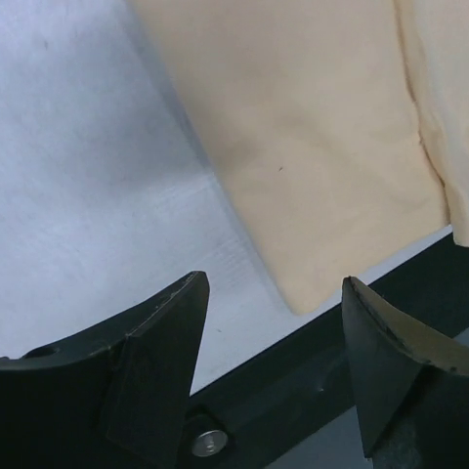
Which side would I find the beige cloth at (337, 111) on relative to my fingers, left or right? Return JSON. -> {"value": "right"}
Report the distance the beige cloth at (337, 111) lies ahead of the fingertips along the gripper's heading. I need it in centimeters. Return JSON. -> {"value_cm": 13.8}
